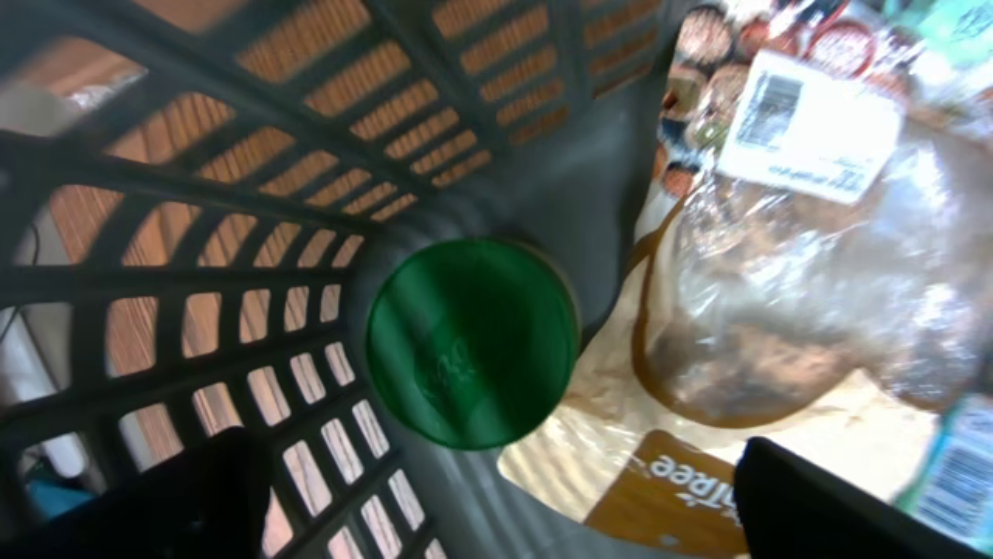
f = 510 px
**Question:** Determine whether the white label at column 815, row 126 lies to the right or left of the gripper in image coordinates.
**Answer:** Right

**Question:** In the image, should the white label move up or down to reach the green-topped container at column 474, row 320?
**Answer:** Down

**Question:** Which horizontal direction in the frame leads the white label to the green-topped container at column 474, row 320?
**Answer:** Left

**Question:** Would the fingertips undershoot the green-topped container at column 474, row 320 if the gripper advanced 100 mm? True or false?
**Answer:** False

